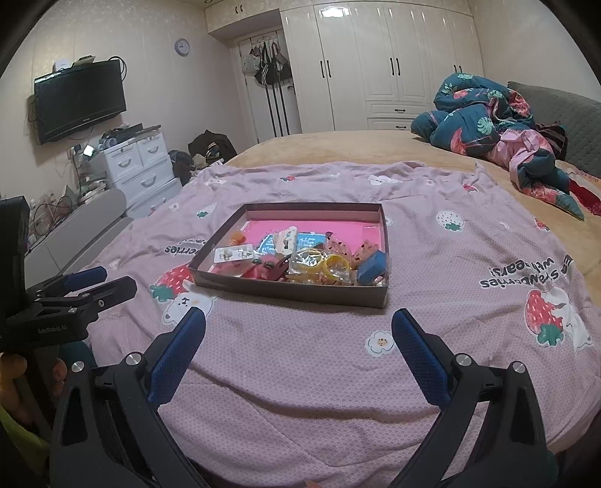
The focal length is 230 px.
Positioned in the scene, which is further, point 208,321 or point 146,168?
point 146,168

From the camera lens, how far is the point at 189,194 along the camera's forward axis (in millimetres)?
719

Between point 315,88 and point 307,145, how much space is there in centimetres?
159.9

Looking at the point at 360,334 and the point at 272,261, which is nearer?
the point at 360,334

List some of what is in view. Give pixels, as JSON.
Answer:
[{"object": "wall TV", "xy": [81, 100]}]

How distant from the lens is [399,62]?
176.8 cm

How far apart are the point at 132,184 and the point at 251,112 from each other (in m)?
2.527

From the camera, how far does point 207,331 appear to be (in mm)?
277

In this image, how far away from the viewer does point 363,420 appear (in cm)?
16.1

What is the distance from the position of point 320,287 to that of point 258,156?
1058mm

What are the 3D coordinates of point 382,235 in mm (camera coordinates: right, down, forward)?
(146, -19, 386)

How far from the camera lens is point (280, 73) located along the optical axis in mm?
2580

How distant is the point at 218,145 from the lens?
216.0 centimetres

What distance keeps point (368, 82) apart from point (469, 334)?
8.971ft

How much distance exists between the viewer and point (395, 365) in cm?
20.2

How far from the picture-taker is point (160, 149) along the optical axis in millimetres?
1379

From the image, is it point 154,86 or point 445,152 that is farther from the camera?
point 154,86

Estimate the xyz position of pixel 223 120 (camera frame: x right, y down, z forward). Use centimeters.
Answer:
(-99.5, -167.5, 261.1)
